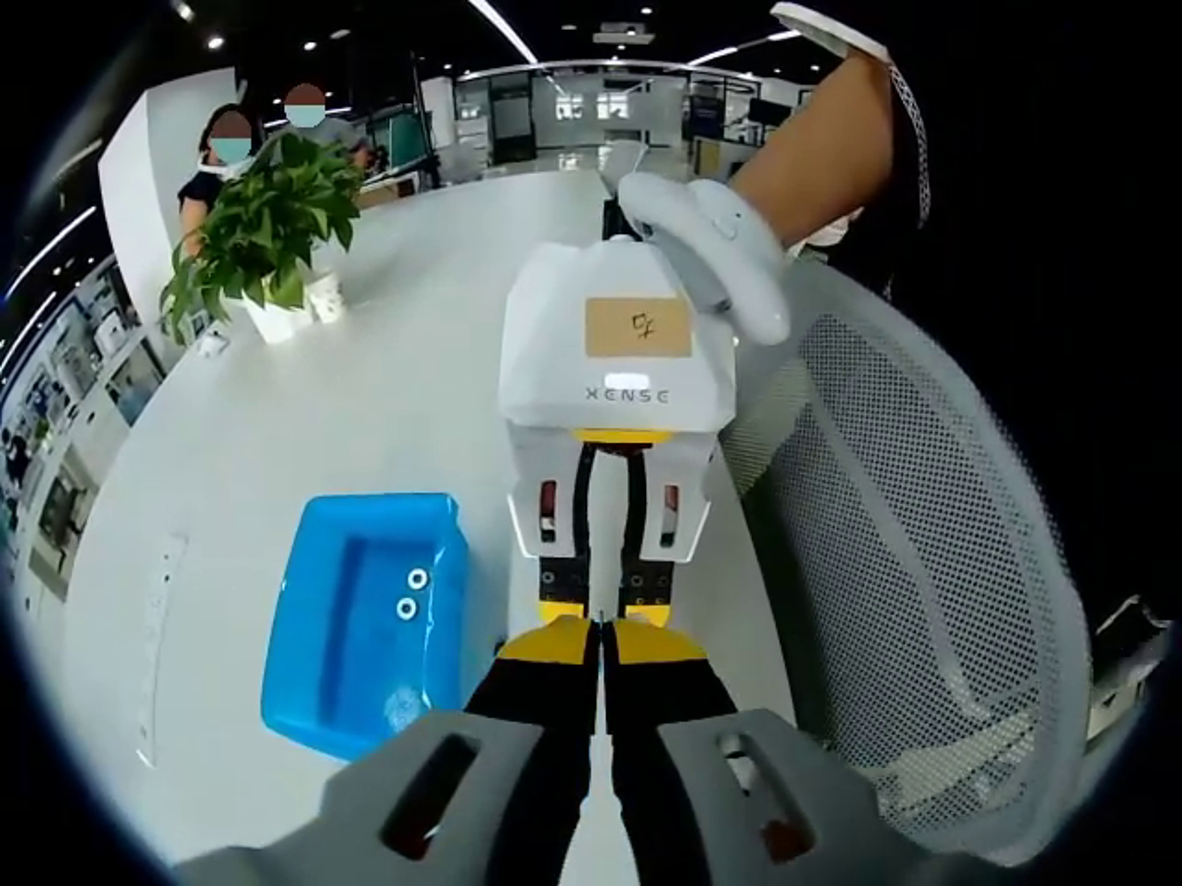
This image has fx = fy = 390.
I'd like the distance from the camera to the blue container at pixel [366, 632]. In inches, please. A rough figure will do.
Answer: 8 inches.
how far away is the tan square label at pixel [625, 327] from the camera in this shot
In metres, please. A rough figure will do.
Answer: 0.09 metres.
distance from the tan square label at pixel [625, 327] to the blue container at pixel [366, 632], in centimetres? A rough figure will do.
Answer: 25 centimetres.
